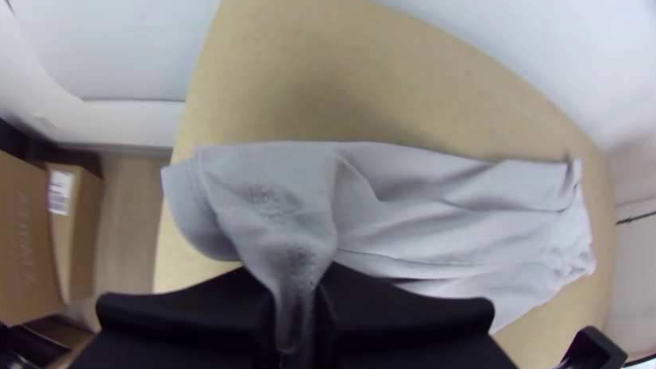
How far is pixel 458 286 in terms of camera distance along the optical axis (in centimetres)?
21.5

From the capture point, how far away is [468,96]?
0.980ft

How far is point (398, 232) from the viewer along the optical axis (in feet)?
0.645

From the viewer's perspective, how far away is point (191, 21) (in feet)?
0.993

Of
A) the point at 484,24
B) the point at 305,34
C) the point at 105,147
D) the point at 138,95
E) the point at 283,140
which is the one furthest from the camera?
the point at 105,147

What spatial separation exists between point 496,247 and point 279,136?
24.0cm

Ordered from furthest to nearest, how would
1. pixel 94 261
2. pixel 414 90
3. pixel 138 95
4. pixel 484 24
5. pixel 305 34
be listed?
pixel 94 261 > pixel 138 95 > pixel 484 24 > pixel 414 90 > pixel 305 34

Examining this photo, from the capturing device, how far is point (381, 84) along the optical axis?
0.833ft

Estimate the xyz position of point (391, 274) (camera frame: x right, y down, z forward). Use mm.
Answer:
(46, 64, 186)

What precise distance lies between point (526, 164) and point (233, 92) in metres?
0.352

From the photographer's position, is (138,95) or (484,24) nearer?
(484,24)

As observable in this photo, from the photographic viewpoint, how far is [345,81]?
0.791 feet

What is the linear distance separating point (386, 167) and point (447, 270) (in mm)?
101

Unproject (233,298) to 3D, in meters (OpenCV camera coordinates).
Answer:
(-0.020, 0.025, 0.053)

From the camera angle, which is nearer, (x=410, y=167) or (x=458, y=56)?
(x=410, y=167)

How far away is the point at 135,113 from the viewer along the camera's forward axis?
549 mm

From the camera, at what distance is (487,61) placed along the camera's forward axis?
1.121ft

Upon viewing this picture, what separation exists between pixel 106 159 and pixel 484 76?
1.228m

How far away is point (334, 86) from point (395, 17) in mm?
159

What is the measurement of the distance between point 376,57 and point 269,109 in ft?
0.433

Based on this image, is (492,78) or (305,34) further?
(492,78)

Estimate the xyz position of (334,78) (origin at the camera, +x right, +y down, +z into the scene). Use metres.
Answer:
(0.008, -0.097, 0.238)

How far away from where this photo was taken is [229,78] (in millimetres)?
207
